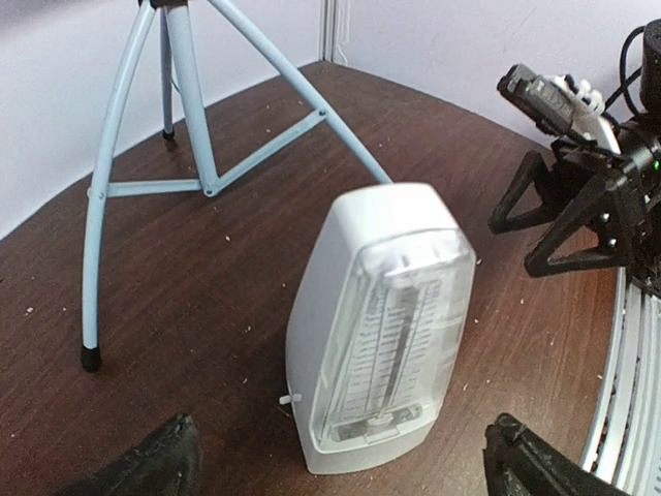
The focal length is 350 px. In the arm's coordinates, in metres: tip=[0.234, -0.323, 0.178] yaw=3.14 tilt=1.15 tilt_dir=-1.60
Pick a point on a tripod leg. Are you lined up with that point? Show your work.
Tripod leg: at (90, 355)
Where the gripper would land, going straight down: (329, 484)
Error right in the picture ≈ -0.210 m
Error up in the picture ≈ 0.073 m
Picture right, in the arm's axes = (cos(yaw), sin(yaw)) = (cos(3.14), sin(3.14)) = (-1.000, 0.002)
Picture up, in the arm's axes = (-sin(yaw), cos(yaw)) = (-0.002, -1.000)
Move = error right × picture right + error up × picture up = -0.210 × (-1.000, 0.002) + 0.073 × (-0.002, -1.000) = (0.210, -0.073) m
New position = tip + move = (0.234, -0.323) + (0.210, -0.073) = (0.444, -0.396) m
Distance to move = √(0.210² + (-0.073)²) = 0.222 m
Lined up (within 0.02 m)? 0.222 ≥ 0.02, so no
